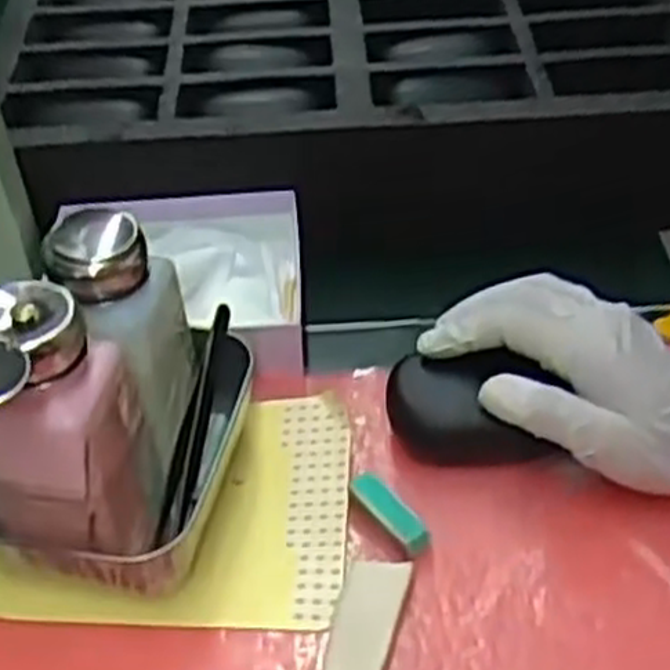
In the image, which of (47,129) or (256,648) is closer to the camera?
(256,648)

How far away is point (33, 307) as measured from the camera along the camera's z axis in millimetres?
365

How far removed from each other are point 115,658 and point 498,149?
0.331m

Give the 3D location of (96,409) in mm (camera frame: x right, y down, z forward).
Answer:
(-87, 27, 380)

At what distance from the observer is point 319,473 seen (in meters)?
0.478

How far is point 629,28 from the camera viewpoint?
0.624 meters

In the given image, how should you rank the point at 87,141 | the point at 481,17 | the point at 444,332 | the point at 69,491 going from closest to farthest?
the point at 69,491 < the point at 444,332 < the point at 87,141 < the point at 481,17

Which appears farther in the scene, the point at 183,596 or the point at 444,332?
the point at 444,332

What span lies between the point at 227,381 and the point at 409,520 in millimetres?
112

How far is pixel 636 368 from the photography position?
17.59 inches

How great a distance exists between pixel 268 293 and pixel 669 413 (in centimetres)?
21.9

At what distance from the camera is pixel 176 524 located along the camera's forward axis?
465 millimetres

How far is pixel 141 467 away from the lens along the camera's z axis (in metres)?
0.433

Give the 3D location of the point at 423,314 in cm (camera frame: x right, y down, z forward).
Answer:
(4.8, -1.1, 57.0)

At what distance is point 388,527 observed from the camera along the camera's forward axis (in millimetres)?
436

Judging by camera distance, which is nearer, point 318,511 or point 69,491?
point 69,491

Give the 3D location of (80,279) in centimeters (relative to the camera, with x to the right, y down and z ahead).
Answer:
(-9.6, -2.1, 39.8)

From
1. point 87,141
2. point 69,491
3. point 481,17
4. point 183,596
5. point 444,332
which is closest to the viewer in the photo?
point 69,491

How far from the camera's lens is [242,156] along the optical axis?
1.845ft

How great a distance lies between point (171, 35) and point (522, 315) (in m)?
0.307

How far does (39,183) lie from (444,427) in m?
0.256

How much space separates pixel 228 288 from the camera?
547 millimetres

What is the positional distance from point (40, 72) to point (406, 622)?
37.9cm
